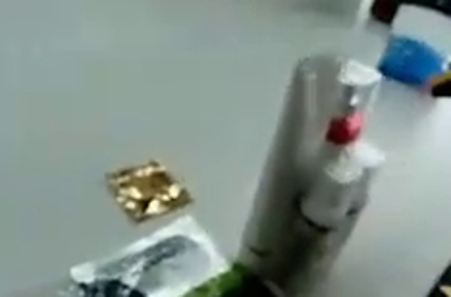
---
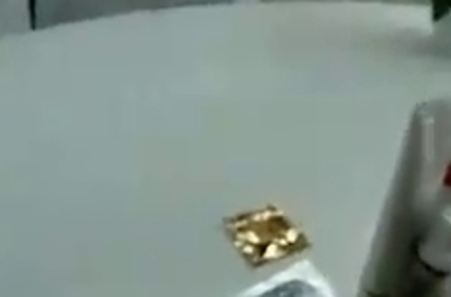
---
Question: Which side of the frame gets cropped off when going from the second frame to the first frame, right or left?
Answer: Left.

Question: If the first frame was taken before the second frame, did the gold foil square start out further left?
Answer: Yes.

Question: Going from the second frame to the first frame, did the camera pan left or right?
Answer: Right.

